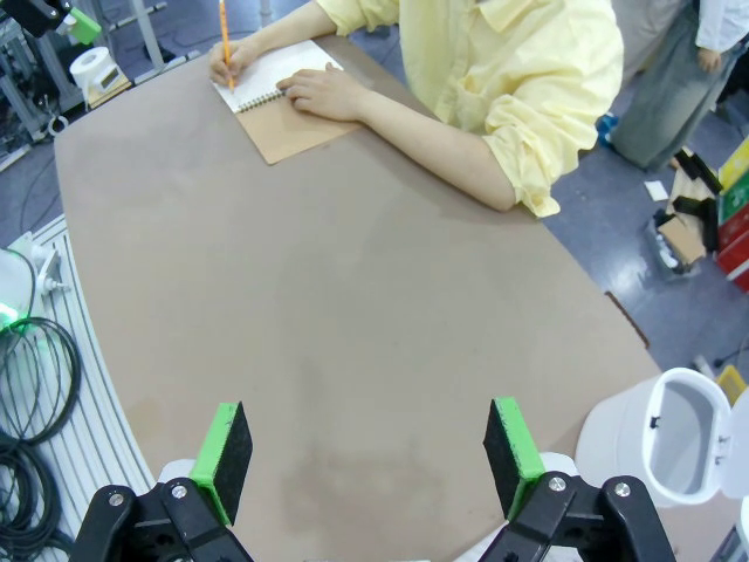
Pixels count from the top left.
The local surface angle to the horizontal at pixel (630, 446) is 87°.
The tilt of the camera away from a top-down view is 26°.
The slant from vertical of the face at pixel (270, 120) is 90°.
